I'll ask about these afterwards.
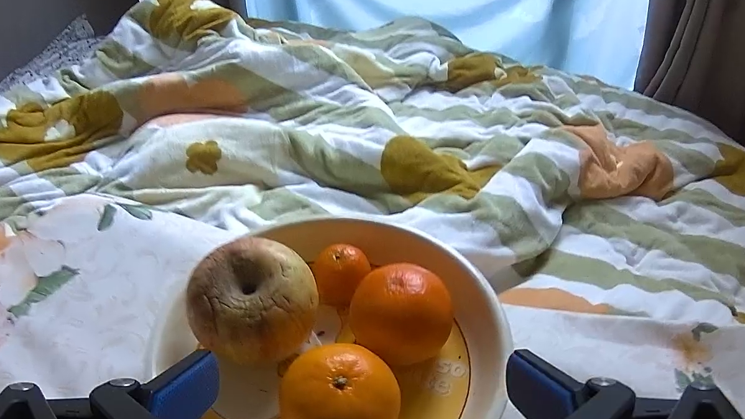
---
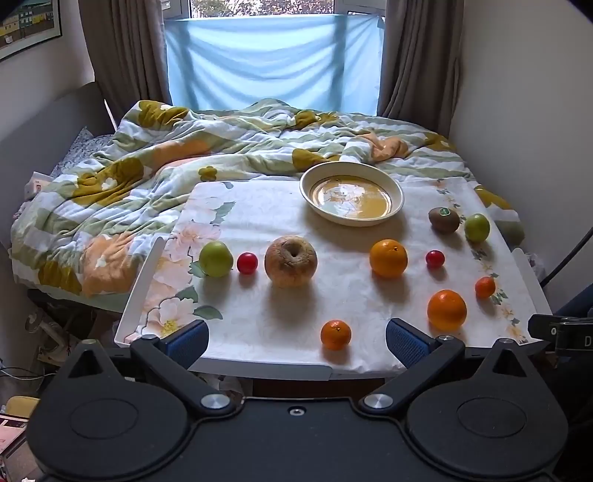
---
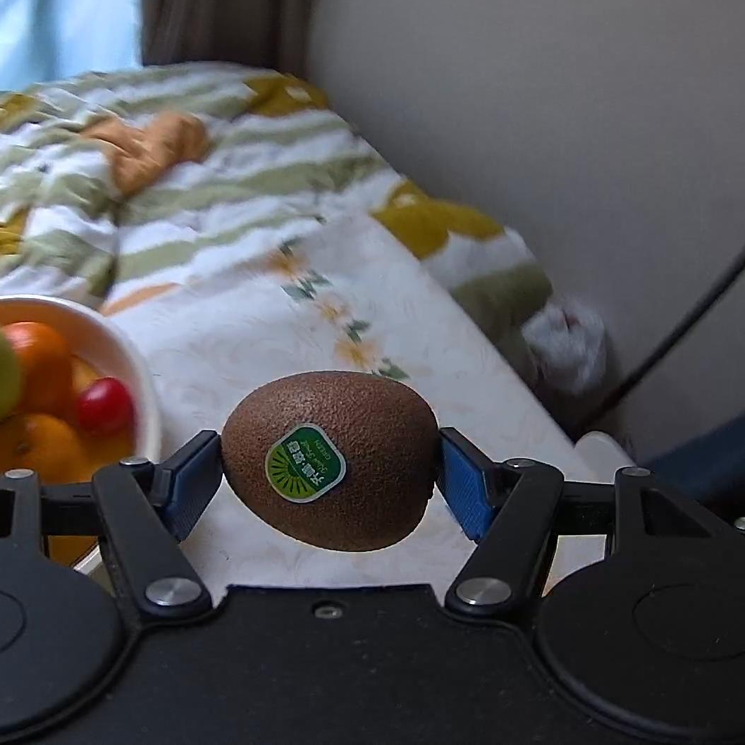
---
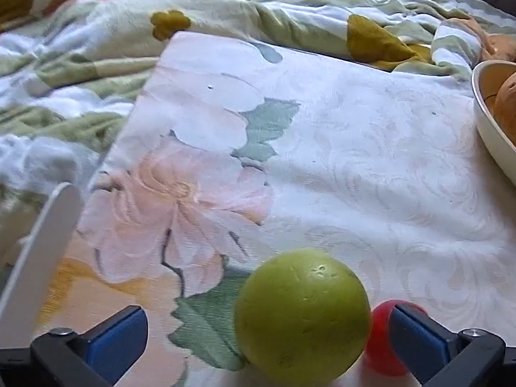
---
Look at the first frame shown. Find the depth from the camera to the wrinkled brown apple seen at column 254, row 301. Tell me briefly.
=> Roughly 22.1cm from the viewpoint.
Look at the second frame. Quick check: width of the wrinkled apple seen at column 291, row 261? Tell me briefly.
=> roughly 6.9cm
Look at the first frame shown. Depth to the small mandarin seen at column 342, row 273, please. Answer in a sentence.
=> I'd say 27.3cm.
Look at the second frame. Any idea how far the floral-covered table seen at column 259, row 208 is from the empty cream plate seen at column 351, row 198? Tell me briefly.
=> About 17.3cm, straight-line.
